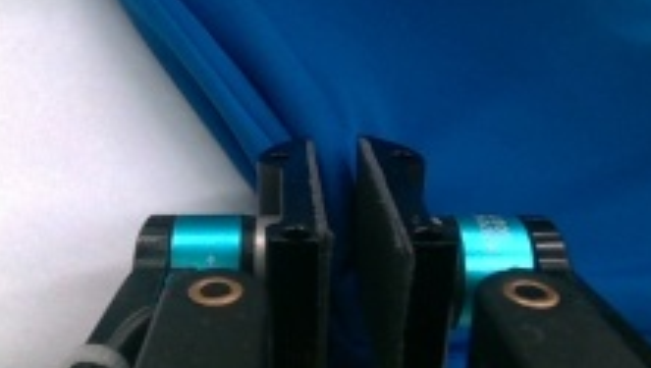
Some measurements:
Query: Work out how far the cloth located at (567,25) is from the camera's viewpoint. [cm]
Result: Somewhere near 17.5 cm.
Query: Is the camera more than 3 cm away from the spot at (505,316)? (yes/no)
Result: yes
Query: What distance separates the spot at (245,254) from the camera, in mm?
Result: Close to 83 mm.
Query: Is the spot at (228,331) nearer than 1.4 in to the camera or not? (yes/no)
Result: no
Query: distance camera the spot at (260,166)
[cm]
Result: Maybe 9.8 cm.
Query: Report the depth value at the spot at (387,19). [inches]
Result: I'd estimate 6.0 in.
